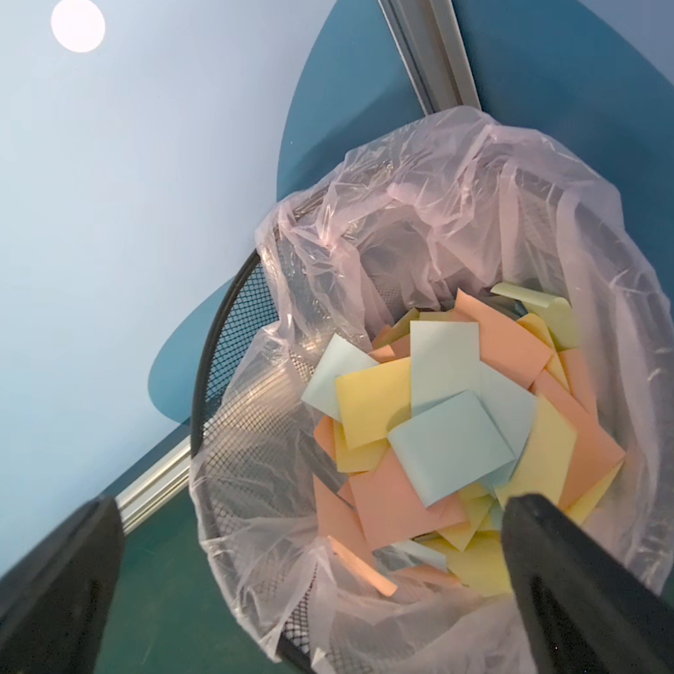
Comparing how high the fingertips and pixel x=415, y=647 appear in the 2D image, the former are higher.
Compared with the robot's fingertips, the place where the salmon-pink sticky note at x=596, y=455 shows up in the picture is higher.
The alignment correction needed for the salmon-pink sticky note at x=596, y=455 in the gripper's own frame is 167 millimeters right and 104 millimeters down.
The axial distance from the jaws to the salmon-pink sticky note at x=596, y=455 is 123 millimeters.
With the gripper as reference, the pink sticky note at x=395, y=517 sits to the right.
